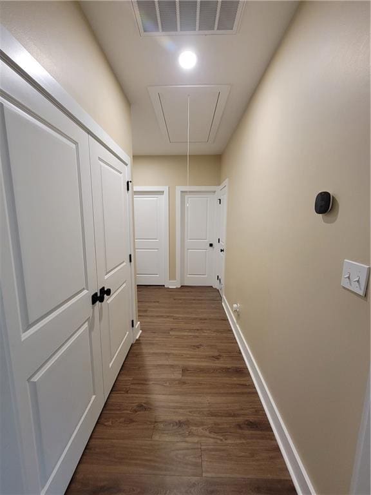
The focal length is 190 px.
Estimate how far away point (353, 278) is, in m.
0.67
